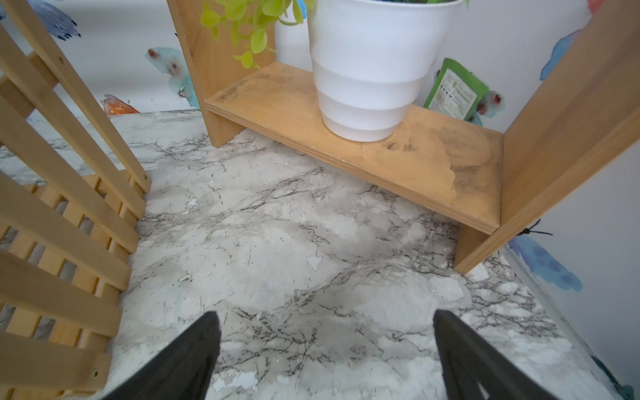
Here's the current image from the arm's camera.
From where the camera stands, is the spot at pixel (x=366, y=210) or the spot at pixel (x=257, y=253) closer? spot at pixel (x=257, y=253)
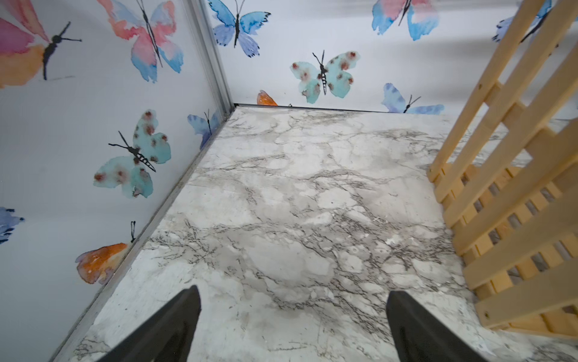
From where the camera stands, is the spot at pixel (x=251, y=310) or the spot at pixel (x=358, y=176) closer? spot at pixel (x=251, y=310)
